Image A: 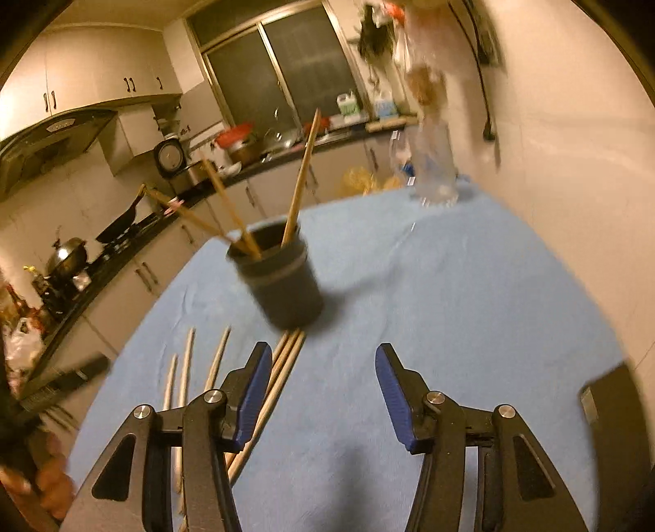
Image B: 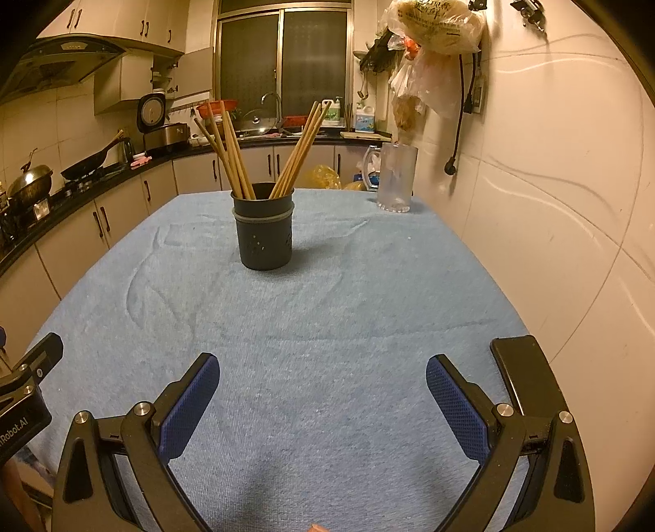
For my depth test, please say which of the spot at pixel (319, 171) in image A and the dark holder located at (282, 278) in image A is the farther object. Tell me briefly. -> The spot at pixel (319, 171) in image A is farther.
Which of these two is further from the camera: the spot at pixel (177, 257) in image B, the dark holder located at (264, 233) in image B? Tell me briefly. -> The spot at pixel (177, 257) in image B sits farther back.
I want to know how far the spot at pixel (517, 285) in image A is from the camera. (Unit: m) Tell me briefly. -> I'd estimate 0.217 m.
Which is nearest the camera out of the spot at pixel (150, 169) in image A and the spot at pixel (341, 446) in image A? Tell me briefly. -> The spot at pixel (341, 446) in image A is closer.
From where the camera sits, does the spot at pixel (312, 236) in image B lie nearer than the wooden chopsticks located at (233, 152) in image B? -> no
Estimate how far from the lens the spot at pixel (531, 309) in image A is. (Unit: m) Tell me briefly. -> Around 0.188 m.
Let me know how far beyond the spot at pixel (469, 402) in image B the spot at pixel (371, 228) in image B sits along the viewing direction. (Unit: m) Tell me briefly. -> by 0.381 m
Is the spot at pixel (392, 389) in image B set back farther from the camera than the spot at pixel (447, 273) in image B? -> no
